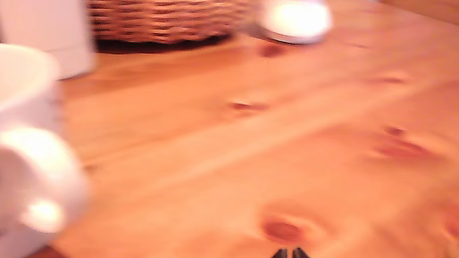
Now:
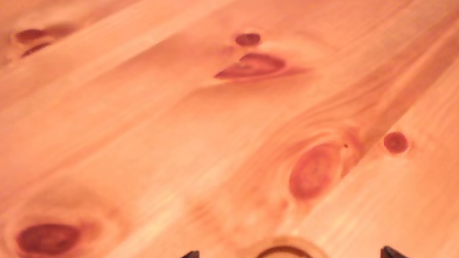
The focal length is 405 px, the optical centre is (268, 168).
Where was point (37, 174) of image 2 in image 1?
[266, 191]
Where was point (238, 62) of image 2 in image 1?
[391, 145]
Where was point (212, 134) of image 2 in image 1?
[382, 186]
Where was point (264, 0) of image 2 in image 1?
[403, 108]
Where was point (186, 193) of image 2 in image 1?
[370, 219]
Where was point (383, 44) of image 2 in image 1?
out of view
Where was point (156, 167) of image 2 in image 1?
[345, 200]
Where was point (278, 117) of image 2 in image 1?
[428, 184]
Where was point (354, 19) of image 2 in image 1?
out of view
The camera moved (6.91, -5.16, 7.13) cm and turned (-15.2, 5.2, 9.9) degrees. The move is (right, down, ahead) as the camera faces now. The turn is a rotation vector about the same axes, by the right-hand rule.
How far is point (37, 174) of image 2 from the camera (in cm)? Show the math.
Match in image 1: (266, 191)
Lens distortion: small
With the camera's turn undone = (266, 191) rotated by (15.2, -5.2, -9.9) degrees = (223, 86)
Shift in x = 223 − 37 = 186 px
Pixels from centre = 223 − 268 = -45 px
Depth = (focal length × move right − pixels from centre × move ahead) ÷ shift = (405 × 6.91 − (-45) × 7.13) ÷ 186 = (2798.55 − (-320.85)) ÷ 186 = 3119.4 ÷ 186 = 16.8 cm
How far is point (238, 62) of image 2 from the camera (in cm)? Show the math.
Match in image 1: (391, 145)
Lens distortion: small
With the camera's turn undone = (391, 145) rotated by (15.2, -5.2, -9.9) degrees = (342, 16)
Shift in x = 342 − 238 = 104 px
Pixels from centre = 342 − 268 = 74 px
Depth = (focal length × move right − pixels from centre × move ahead) ÷ shift = (405 × 6.91 − 74 × 7.13) ÷ 104 = (2798.55 − 527.62) ÷ 104 = 2270.93 ÷ 104 = 21.8 cm
